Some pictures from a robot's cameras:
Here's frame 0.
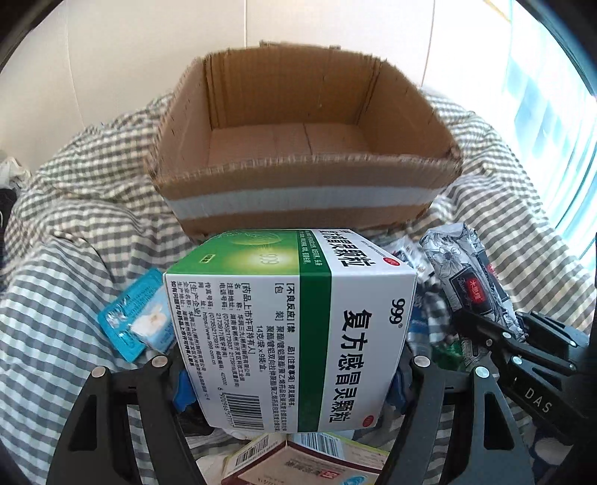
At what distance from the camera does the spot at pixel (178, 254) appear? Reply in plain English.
The spot at pixel (178, 254) has a depth from the camera of 26 cm.

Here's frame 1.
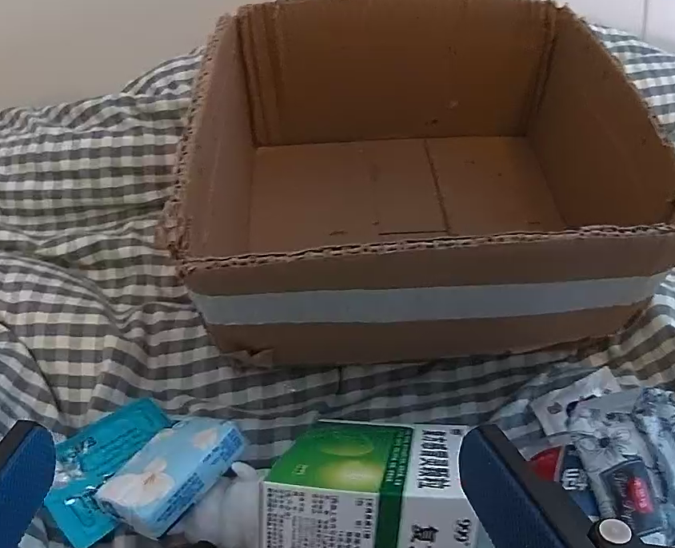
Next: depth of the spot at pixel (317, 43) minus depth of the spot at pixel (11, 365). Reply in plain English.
The distance from the camera to the spot at pixel (317, 43) exceeds that to the spot at pixel (11, 365) by 7 cm.

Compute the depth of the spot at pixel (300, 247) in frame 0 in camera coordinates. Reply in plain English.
The estimated depth of the spot at pixel (300, 247) in frame 0 from the camera is 10 cm.

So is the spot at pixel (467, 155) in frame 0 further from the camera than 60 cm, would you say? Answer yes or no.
no

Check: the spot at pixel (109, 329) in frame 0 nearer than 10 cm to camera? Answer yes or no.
no

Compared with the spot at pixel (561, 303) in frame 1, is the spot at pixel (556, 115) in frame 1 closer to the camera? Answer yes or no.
no

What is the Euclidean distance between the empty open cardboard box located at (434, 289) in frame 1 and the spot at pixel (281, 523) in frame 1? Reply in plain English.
The distance from the empty open cardboard box located at (434, 289) in frame 1 to the spot at pixel (281, 523) in frame 1 is 12 cm.

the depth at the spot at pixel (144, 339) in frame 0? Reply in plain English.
The spot at pixel (144, 339) in frame 0 sits 15 cm from the camera.

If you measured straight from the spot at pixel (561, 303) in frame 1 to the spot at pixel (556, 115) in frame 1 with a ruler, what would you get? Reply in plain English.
A string stretched from the spot at pixel (561, 303) in frame 1 to the spot at pixel (556, 115) in frame 1 would measure 21 cm.

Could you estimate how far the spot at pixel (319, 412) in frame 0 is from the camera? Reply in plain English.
From the look of it, the spot at pixel (319, 412) in frame 0 is 8 cm from the camera.

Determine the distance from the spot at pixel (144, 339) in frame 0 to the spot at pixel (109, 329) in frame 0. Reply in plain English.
The actual distance between the spot at pixel (144, 339) in frame 0 and the spot at pixel (109, 329) in frame 0 is close to 8 cm.

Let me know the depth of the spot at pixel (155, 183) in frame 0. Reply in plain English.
The range from the camera to the spot at pixel (155, 183) in frame 0 is 13 cm.

